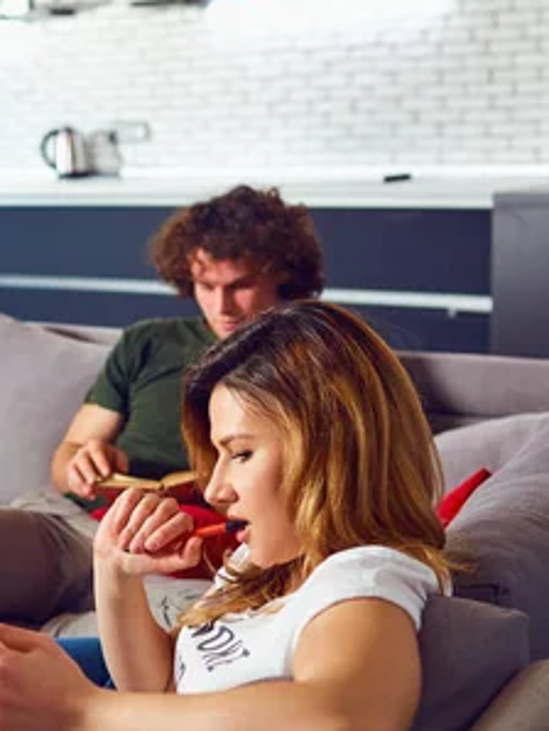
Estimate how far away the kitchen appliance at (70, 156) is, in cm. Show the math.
Opposite edges: (38, 151), (89, 151)
Physical size ≈ 24.1 cm
Size in pixels = 89 − 38 = 51 px
Focal length ≈ 1450 px
Depth = focal length × physical size / size in pixels = 1450 × 24.1 / 51 = 685.2 cm
